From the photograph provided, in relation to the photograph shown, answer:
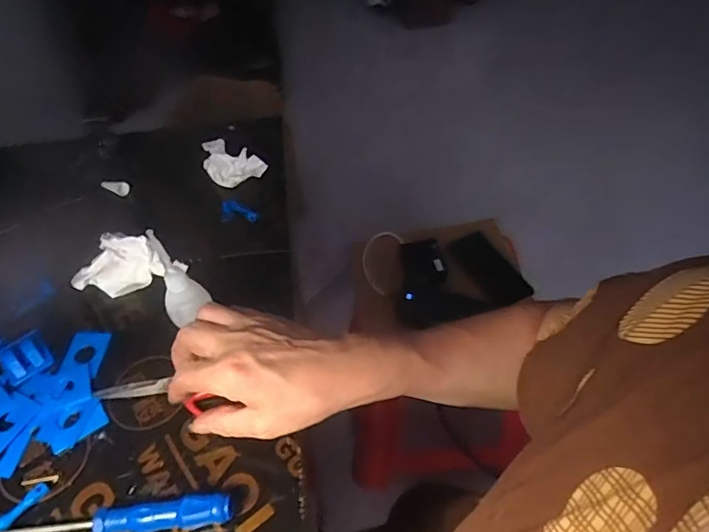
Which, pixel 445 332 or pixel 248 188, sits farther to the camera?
pixel 248 188

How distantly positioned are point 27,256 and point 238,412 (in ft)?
1.003

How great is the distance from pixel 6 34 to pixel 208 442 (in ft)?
6.059

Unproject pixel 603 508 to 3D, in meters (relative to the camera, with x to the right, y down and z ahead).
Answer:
(0.106, 0.104, 0.215)

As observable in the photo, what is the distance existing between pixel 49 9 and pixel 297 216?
105.6 cm

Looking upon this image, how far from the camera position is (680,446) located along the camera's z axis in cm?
20.2

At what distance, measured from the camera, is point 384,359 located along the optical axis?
1.149ft

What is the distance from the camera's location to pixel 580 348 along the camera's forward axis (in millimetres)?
308

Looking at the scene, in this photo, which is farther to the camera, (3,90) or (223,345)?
(3,90)

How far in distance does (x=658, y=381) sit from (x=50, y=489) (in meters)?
0.387

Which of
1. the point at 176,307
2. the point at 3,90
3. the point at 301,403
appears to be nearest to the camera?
the point at 301,403

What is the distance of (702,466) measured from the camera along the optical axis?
191 millimetres

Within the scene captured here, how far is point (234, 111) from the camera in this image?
1.489m

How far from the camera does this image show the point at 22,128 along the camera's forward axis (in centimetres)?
175.9

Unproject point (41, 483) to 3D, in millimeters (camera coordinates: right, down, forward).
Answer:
(-220, 153, 354)

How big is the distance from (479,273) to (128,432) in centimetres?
61.1

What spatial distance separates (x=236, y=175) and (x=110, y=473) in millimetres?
309

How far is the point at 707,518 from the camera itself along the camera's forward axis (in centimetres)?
17.8

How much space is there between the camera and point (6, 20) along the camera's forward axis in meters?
1.612

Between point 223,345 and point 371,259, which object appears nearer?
point 223,345

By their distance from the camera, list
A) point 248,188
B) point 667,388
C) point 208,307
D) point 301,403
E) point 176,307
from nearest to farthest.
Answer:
point 667,388 → point 301,403 → point 208,307 → point 176,307 → point 248,188

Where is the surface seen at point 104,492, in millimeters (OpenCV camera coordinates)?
(-175, 159, 352)

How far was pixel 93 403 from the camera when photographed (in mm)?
392
